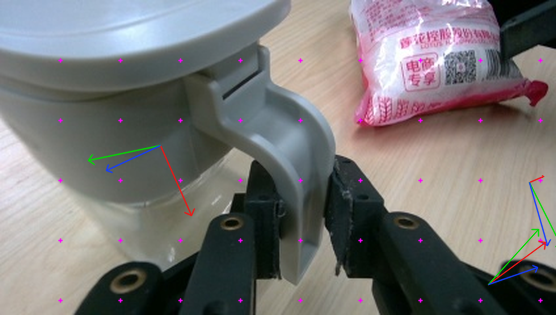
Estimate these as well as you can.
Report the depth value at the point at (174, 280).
6.2 centimeters

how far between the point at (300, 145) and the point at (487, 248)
13.4 centimeters

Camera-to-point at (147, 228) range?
13.7 centimeters

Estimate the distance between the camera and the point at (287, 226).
8.3 centimeters

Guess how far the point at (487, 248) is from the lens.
14.9 centimeters

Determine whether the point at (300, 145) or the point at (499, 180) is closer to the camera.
the point at (300, 145)

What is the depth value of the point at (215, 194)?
16.1 centimeters

